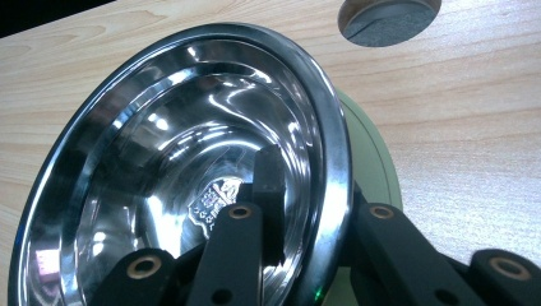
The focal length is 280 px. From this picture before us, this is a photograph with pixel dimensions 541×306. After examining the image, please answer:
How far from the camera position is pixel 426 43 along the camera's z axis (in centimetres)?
12.6

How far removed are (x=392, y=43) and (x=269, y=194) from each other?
10.6cm

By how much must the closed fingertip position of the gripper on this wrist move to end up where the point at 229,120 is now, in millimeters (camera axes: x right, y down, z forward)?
(-30, -23, 33)

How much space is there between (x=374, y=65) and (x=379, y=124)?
0.105ft

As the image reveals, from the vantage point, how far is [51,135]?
234mm

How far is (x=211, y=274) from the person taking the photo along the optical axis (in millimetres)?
52

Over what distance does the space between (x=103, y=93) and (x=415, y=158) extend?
153 mm

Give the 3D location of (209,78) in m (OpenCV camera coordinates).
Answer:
(-0.030, -0.037, 0.139)

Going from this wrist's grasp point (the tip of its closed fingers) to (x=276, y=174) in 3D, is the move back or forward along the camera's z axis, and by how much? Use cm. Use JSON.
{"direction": "back", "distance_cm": 2.8}

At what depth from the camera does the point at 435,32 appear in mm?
126

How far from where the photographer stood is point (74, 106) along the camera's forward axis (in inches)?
9.34

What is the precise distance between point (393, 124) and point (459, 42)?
4.7 cm

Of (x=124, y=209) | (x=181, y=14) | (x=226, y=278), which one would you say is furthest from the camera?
(x=181, y=14)

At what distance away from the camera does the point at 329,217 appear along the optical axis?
68mm

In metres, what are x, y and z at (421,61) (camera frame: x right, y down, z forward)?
(0.068, -0.041, 0.124)

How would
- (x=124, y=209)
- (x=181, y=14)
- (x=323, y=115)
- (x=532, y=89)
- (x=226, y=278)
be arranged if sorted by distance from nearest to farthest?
(x=226, y=278), (x=323, y=115), (x=532, y=89), (x=124, y=209), (x=181, y=14)

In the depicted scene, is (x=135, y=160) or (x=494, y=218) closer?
(x=494, y=218)

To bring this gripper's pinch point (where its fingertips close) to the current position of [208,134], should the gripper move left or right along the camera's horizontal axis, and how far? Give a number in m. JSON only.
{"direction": "left", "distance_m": 0.043}

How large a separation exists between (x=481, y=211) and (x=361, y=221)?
57mm

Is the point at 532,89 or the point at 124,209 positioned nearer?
the point at 532,89

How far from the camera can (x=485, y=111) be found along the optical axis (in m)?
0.106

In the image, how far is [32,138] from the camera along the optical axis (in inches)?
9.67

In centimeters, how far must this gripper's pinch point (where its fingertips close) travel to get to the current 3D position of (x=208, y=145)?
6.0

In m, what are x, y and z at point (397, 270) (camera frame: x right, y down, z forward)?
(0.024, 0.022, 0.052)

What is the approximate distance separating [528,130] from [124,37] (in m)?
0.285

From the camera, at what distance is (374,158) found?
4.45 inches

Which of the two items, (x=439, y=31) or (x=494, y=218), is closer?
(x=494, y=218)
